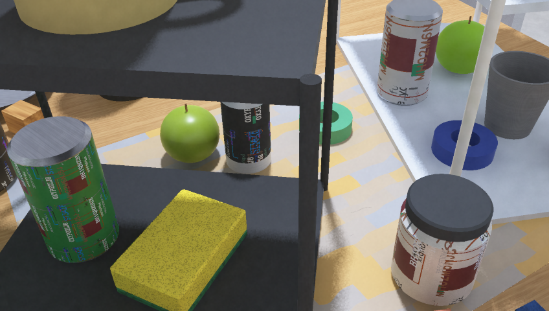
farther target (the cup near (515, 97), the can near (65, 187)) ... cup
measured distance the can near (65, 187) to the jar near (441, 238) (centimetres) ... 29.9
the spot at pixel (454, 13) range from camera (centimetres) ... 92.0
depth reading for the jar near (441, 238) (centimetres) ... 40.9
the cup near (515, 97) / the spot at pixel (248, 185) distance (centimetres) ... 30.7
